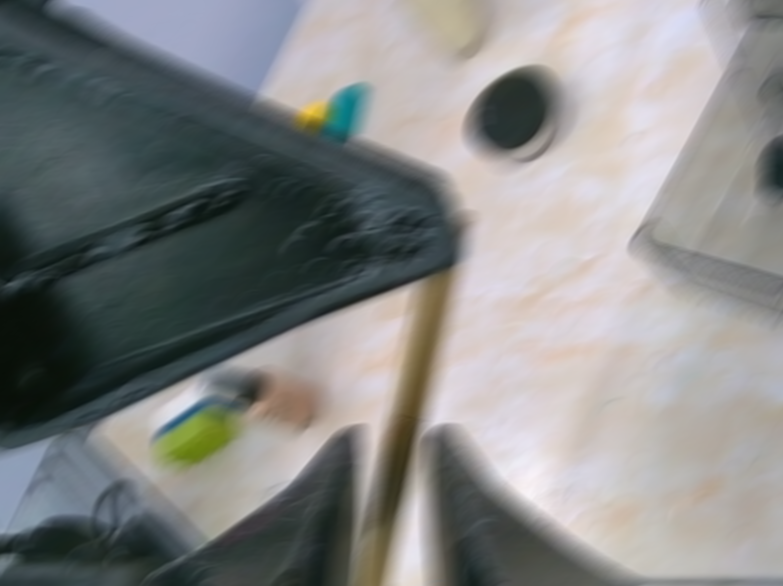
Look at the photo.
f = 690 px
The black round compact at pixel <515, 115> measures 6 centimetres across.
